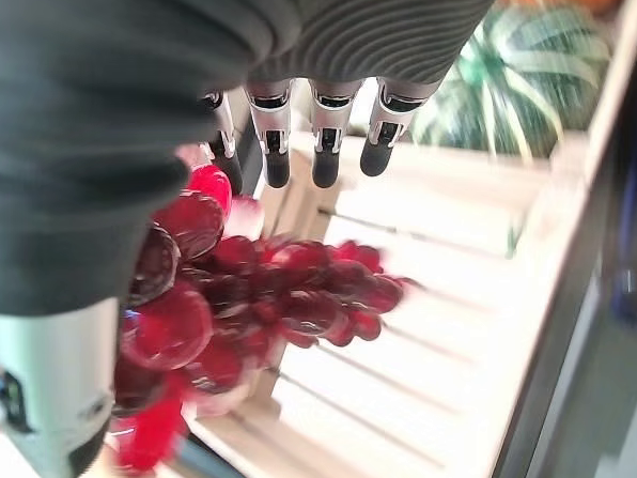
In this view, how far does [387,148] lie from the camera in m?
0.167

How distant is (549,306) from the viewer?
35.0 cm

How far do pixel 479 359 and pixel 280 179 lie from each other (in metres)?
0.407

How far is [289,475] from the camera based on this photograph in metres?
0.399

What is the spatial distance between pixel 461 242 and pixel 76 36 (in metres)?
0.519

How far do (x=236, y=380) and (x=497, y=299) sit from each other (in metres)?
0.450

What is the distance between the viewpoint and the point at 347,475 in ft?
1.442

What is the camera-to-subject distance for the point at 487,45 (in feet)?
1.383

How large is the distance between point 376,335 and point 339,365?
0.421m

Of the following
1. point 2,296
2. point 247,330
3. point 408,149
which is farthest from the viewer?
point 408,149

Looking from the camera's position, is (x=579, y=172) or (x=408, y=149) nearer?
(x=579, y=172)

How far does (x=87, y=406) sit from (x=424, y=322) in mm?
486

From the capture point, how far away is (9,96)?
0.044 meters

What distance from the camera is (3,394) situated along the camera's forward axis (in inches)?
2.23

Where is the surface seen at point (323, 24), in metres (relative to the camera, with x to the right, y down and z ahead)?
(0.001, -0.045, 0.075)

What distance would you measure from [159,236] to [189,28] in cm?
6.2

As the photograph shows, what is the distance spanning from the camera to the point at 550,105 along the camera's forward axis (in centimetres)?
38.2

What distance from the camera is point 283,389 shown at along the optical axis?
0.573m

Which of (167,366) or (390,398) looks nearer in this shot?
(167,366)

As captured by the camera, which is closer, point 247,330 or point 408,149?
point 247,330

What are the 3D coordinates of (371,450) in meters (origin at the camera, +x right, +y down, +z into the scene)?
(0.077, 0.315, 0.494)

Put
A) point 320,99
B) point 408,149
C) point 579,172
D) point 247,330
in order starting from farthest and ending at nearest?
1. point 408,149
2. point 579,172
3. point 320,99
4. point 247,330

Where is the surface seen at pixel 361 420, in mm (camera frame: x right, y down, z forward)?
(65, 278, 509)
